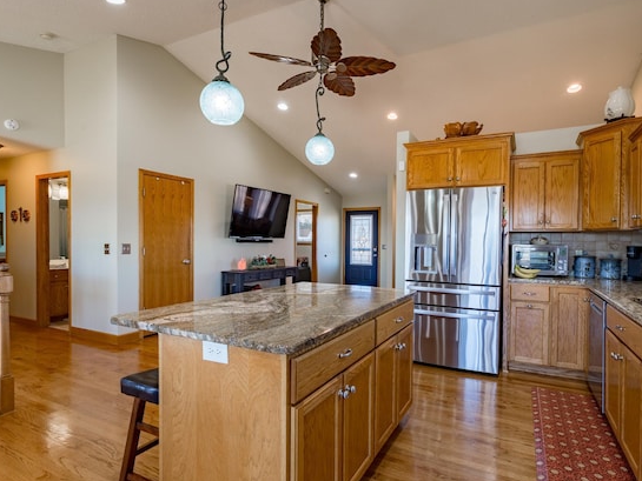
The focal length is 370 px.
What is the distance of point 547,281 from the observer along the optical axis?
3300mm

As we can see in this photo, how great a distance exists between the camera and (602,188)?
3.09 metres

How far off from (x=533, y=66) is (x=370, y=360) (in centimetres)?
394

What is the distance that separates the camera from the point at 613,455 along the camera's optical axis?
2.10 meters

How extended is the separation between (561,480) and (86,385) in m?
3.55

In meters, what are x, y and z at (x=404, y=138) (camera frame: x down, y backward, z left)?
(-1.10, -3.93, -0.91)

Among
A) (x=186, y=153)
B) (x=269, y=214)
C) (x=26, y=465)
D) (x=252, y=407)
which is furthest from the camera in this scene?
(x=269, y=214)

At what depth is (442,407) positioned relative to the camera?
277cm

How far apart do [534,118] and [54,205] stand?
7.17 m

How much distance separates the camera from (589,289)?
2.93 metres

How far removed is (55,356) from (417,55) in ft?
16.8

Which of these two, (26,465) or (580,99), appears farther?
(580,99)

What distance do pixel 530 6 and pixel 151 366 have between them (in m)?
4.89

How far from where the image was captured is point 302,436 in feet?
4.33

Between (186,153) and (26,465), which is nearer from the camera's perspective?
(26,465)

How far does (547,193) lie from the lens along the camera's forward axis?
139 inches

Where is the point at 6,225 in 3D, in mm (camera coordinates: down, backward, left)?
(-231, -5821, 4661)

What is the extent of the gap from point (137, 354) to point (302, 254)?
4.46 m

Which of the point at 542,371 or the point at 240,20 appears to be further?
the point at 240,20

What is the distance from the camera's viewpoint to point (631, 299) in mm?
2192

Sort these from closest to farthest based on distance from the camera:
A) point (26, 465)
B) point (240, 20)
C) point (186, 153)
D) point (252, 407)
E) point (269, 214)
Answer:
point (252, 407)
point (26, 465)
point (240, 20)
point (186, 153)
point (269, 214)

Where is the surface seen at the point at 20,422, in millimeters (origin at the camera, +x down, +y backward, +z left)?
(1237, -2657, 2027)

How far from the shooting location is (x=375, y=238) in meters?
9.05
